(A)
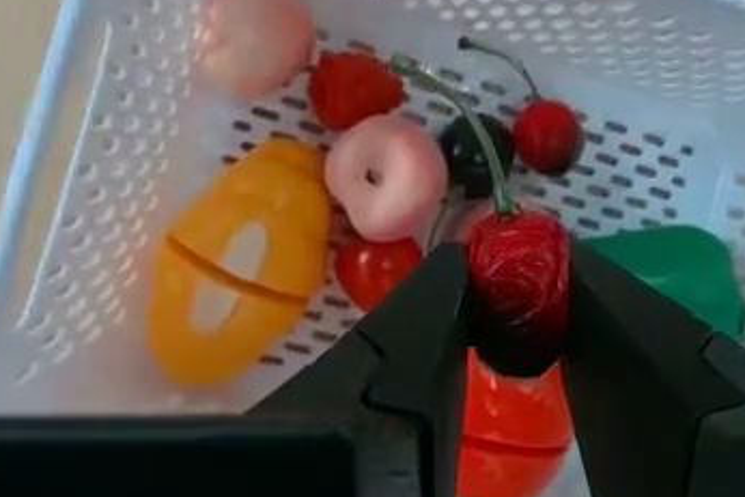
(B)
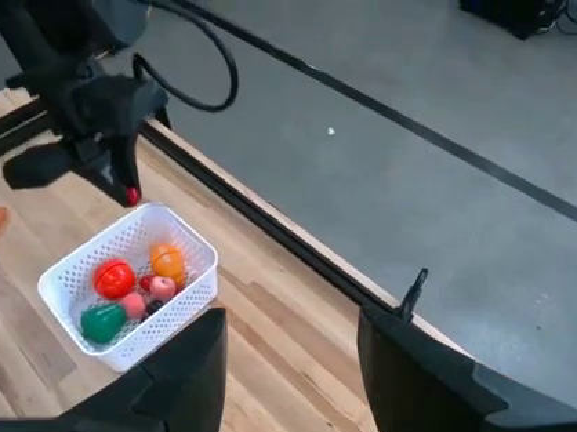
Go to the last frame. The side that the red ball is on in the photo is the left.
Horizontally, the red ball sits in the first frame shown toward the right.
